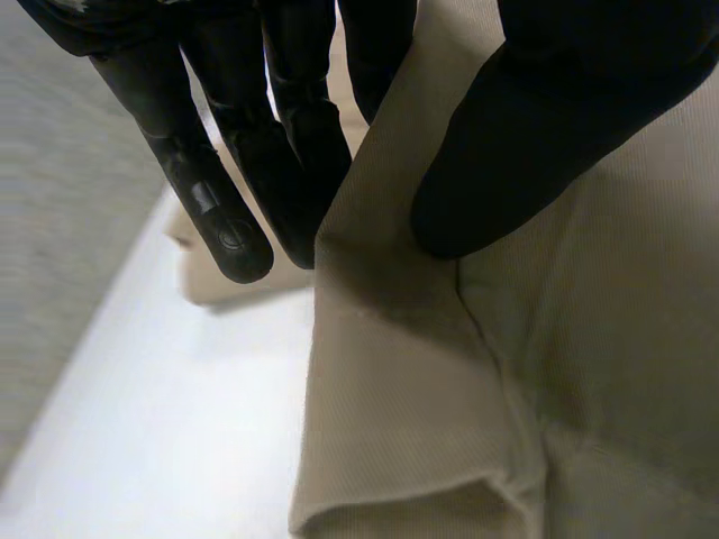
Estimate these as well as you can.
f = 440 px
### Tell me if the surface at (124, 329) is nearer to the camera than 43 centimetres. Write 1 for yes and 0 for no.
0

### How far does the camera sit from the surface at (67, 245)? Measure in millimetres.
Depth: 621 millimetres.

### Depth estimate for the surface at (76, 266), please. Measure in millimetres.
The depth is 631 millimetres.

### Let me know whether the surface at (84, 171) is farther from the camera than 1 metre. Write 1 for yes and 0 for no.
0

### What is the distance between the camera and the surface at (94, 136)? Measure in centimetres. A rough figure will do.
Around 62 centimetres.

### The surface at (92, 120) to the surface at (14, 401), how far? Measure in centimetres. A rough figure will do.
I get 41 centimetres.

